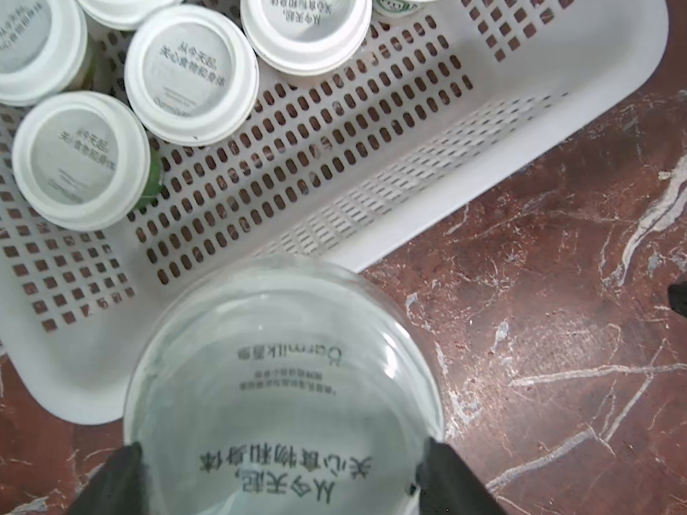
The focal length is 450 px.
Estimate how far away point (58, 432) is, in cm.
31.6
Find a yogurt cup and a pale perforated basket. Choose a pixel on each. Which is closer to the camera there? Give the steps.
Yogurt cup: at (282, 378), depth ≈ 9.0 cm
Pale perforated basket: at (594, 39), depth ≈ 23.0 cm
Comparison: 9.0 < 23.0
Closer to the camera: yogurt cup
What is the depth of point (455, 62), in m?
0.317
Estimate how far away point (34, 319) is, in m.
0.225
